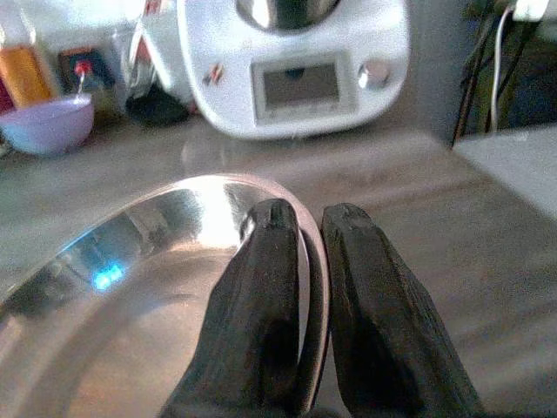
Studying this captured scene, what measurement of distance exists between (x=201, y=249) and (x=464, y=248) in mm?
159

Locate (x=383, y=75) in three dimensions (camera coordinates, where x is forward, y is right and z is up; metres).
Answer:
(0.397, 0.119, 0.146)

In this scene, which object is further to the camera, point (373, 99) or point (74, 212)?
point (373, 99)

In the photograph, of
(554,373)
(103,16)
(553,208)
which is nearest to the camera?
(554,373)

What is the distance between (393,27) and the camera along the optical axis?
40.9cm

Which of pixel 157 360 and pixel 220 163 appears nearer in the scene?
pixel 157 360

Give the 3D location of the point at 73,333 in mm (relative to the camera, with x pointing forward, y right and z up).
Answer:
(176, -103, -65)

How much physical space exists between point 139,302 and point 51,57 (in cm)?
58.8

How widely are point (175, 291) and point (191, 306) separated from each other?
1.6 cm

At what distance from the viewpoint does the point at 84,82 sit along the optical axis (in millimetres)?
579

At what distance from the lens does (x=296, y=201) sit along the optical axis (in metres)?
0.118

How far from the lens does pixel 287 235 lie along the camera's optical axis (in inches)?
3.14

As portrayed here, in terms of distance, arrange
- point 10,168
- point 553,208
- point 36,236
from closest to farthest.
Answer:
point 553,208, point 36,236, point 10,168

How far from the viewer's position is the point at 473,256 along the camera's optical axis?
0.209 meters

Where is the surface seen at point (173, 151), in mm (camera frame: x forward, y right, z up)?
(454, -135, 69)

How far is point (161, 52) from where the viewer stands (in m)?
0.565

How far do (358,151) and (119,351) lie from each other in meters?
0.293

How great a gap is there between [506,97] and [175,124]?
1.701 feet

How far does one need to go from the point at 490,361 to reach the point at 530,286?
0.058m

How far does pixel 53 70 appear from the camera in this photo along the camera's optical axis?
1.940 ft

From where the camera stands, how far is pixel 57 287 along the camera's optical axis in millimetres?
187

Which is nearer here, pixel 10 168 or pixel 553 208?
pixel 553 208

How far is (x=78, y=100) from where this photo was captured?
1.857 ft
